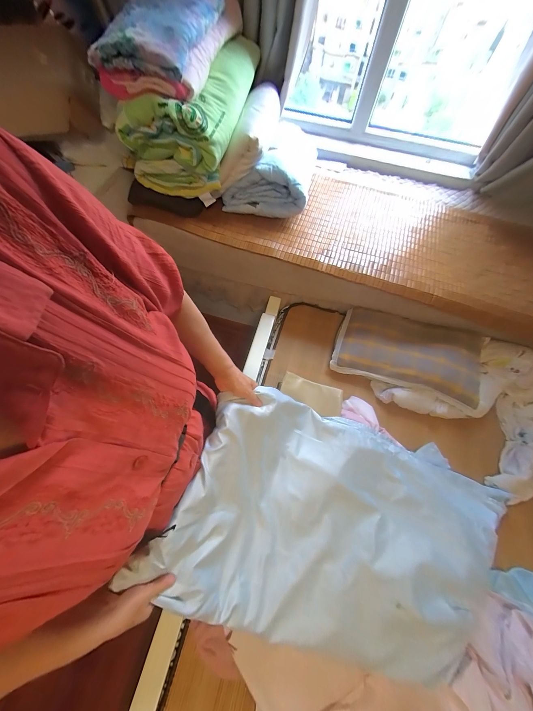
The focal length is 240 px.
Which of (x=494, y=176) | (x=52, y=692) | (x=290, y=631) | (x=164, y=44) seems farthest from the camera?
(x=52, y=692)

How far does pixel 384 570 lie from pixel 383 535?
0.07 metres

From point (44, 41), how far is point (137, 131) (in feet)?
1.47

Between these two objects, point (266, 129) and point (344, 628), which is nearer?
point (344, 628)

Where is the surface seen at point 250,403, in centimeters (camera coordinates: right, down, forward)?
(-3.6, 10.8, 54.9)

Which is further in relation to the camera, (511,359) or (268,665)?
(511,359)

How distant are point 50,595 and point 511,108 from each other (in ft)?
5.28

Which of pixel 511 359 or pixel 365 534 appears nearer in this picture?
pixel 365 534

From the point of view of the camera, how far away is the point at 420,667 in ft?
1.69

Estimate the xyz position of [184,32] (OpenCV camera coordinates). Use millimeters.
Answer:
(-217, -855, 644)

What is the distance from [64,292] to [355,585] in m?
0.81

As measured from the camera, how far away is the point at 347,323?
3.314 ft

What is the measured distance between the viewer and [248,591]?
1.761 ft

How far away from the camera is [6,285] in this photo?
0.494 ft

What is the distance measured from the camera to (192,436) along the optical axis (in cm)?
39.9

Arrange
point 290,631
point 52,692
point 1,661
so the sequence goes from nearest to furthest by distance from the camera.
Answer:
point 1,661
point 290,631
point 52,692

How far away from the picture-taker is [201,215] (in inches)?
36.33

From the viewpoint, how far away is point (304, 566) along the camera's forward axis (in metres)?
0.59

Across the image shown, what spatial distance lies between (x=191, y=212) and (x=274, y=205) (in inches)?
12.69

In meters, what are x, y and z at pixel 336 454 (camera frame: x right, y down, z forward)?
(0.190, 0.270, 0.665)

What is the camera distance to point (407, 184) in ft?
3.61

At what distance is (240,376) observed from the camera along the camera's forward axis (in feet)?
1.72

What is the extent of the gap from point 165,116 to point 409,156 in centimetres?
104.3
